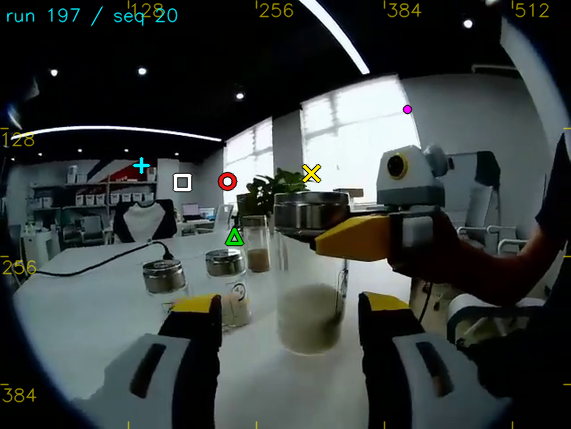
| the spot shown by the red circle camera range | 4.18 m |
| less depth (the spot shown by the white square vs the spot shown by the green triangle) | the spot shown by the green triangle |
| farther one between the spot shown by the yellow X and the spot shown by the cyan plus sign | the spot shown by the cyan plus sign |
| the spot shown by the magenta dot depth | 1.77 m |
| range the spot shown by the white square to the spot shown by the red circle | 1.60 m |
